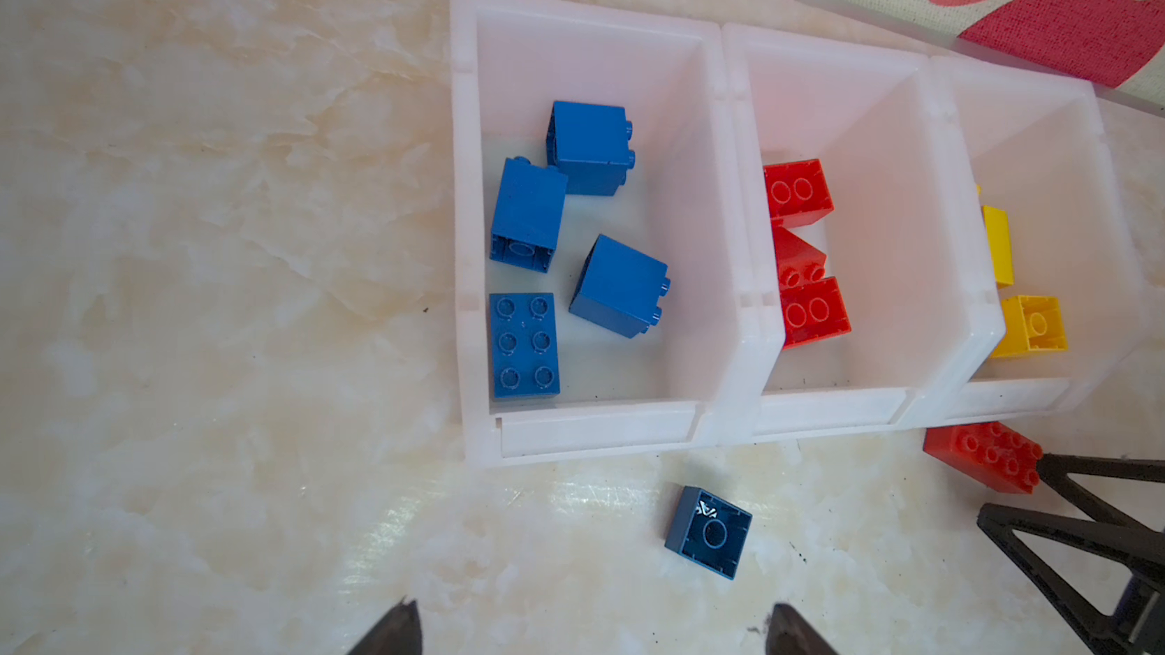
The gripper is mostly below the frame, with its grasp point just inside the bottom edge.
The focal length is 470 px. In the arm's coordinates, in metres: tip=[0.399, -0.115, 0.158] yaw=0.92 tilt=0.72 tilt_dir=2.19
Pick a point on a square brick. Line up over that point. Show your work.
Square brick: at (708, 532)
Going straight down, the gripper lands at: (522, 532)
Gap right in the image ~ 0.092 m
Gap up in the image ~ -0.002 m
Image right, in the arm's axes = (cos(yaw), sin(yaw)) = (cos(0.92), sin(0.92)) = (0.606, 0.796)
Image up, in the arm's axes = (-sin(yaw), cos(yaw)) = (-0.796, 0.606)
Move = gap right * image right + gap up * image up = 0.092 * (0.606, 0.796) + (-0.002) * (-0.796, 0.606) = (0.057, 0.072) m
Target = tip + move = (0.399, -0.115) + (0.057, 0.072) = (0.456, -0.043) m
Distance to move = sqrt(0.057**2 + 0.072**2) = 0.092 m
Lined up already (within 0.02 m)? 0.092 >= 0.02, so no
